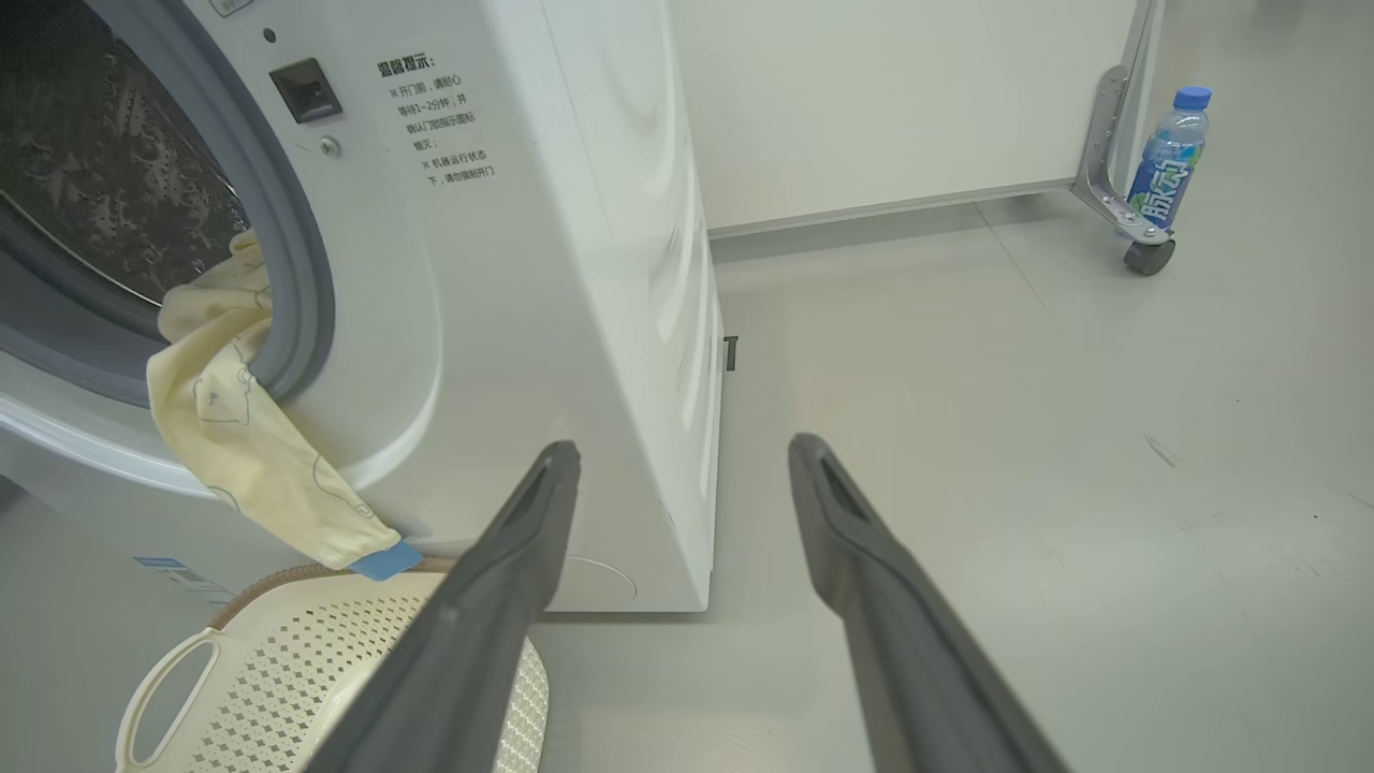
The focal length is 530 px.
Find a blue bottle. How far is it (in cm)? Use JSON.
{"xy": [1175, 143], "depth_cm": 69.1}
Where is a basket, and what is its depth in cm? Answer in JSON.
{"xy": [307, 629], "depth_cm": 49.3}
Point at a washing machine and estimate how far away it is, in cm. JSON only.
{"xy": [441, 143], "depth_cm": 20.6}
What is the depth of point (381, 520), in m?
0.407
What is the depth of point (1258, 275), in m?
0.690
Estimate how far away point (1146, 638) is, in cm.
42.1
